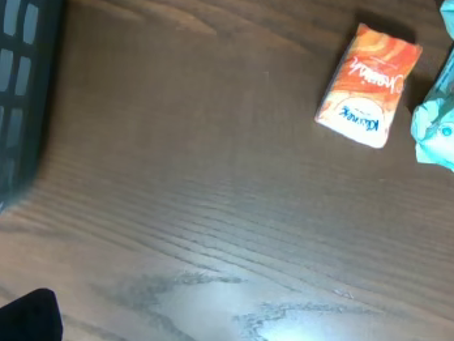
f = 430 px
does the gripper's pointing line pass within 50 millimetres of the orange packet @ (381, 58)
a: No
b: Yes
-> a
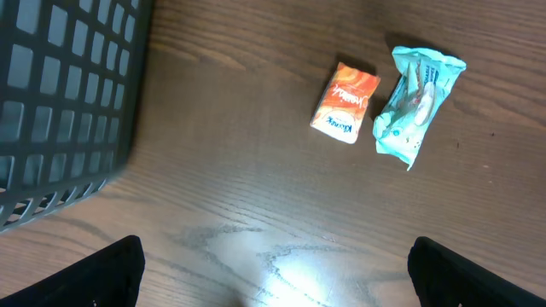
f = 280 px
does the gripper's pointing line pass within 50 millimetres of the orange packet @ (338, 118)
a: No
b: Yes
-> a
